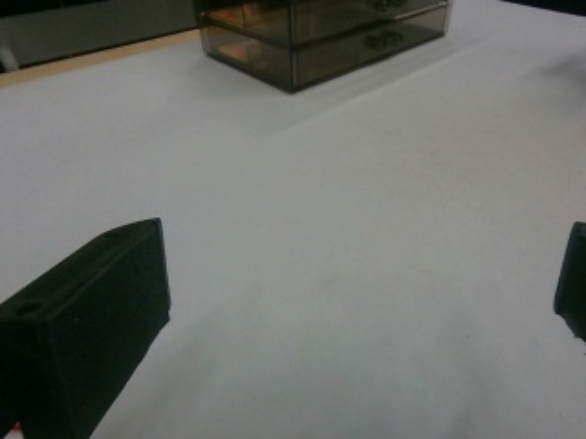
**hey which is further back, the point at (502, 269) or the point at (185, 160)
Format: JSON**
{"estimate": "point at (185, 160)"}

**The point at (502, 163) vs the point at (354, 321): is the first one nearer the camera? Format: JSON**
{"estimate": false}

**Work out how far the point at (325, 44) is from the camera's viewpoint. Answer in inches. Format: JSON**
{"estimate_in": 12.7}

